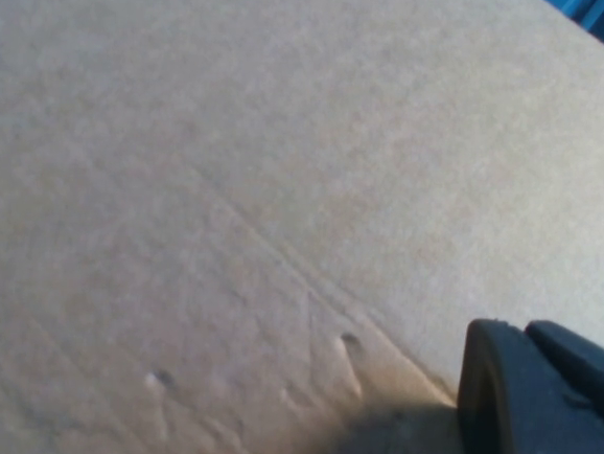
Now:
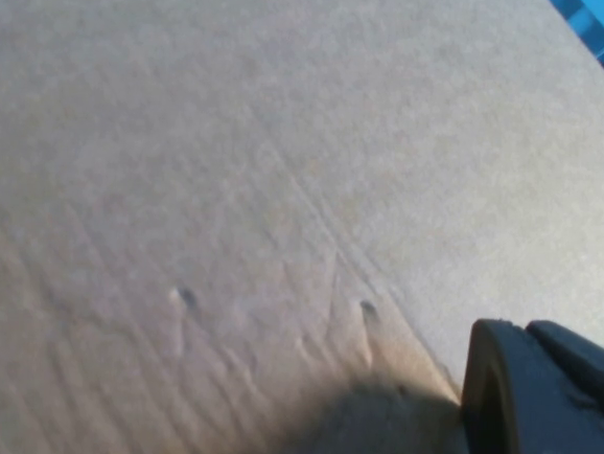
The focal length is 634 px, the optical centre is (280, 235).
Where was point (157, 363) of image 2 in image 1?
[144, 452]
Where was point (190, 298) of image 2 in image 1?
[167, 379]
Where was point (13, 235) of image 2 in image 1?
out of view
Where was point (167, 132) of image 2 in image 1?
[118, 219]
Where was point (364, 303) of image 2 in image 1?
[345, 336]
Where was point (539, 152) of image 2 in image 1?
[507, 127]
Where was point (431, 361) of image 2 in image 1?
[424, 376]
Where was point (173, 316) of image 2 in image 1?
[153, 401]
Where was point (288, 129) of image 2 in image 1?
[239, 180]
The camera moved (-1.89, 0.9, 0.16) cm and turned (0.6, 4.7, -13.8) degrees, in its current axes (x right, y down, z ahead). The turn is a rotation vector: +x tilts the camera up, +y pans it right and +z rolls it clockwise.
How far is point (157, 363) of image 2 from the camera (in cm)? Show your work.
Match in image 1: (144, 452)
Lens distortion: small
Corrected for the turn = (144, 452) rotated by (-0.6, -4.7, 13.8) degrees = (38, 419)
Parallax in x = 38 - 157 = -119 px
Pixels from centre = 38 - 280 = -242 px
Depth = (focal length * move right - pixels from centre * move ahead) / parallax = (634 * (-1.89) - (-242) * 0.16) / (-119) = (-1198.26 - (-38.72)) / (-119) = -1159.54 / (-119) = 9.7 cm
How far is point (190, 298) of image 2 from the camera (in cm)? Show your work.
Match in image 1: (167, 379)
Lens distortion: small
Corrected for the turn = (167, 379) rotated by (-0.6, -4.7, 13.8) degrees = (80, 351)
Parallax in x = 80 - 190 = -110 px
Pixels from centre = 80 - 280 = -200 px
Depth = (focal length * move right - pixels from centre * move ahead) / parallax = (634 * (-1.89) - (-200) * 0.16) / (-110) = (-1198.26 - (-32)) / (-110) = -1166.26 / (-110) = 10.6 cm
